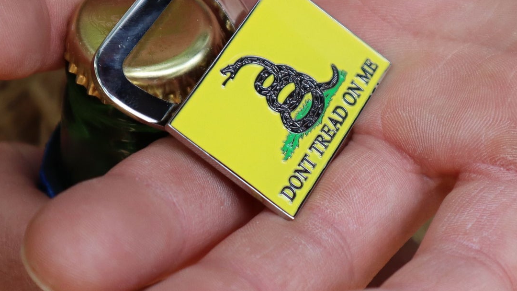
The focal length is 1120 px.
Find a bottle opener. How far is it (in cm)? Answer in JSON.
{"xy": [252, 85], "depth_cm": 19.8}
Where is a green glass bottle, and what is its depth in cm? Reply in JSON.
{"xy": [144, 68], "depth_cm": 19.4}
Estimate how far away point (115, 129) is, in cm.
20.3
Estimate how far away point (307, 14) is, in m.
0.211
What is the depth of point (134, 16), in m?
0.198
